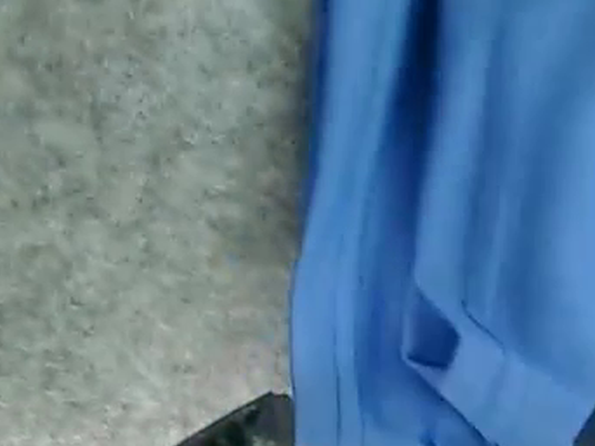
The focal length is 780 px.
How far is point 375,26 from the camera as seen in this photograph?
142 millimetres

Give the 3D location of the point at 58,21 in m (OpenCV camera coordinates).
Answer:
(-0.041, -0.035, 0.143)

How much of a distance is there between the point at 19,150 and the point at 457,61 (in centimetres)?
8.3

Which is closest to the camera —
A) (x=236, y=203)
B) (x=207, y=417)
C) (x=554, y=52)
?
(x=554, y=52)

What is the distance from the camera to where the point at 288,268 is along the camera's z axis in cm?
16.9

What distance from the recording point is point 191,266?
16.7cm

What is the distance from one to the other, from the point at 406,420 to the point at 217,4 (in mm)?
93

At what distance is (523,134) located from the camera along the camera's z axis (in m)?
0.14

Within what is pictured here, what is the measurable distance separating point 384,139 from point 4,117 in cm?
7.0

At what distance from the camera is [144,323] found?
0.569 ft

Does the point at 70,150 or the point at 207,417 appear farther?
the point at 207,417

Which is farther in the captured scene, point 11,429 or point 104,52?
point 11,429

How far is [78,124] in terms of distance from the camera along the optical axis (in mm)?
150

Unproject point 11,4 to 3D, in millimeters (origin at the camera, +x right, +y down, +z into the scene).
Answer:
(-50, -38, 144)

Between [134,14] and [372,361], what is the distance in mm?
81

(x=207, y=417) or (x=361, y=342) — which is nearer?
(x=361, y=342)

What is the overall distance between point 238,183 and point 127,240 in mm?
26

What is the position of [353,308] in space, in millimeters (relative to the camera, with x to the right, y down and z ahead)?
(11, 17, 158)

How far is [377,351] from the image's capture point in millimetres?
162

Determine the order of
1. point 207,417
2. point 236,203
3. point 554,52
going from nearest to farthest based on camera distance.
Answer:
point 554,52, point 236,203, point 207,417

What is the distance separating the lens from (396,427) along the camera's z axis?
0.553 ft

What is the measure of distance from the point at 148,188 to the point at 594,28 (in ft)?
0.29

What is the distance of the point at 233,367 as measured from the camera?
179 mm
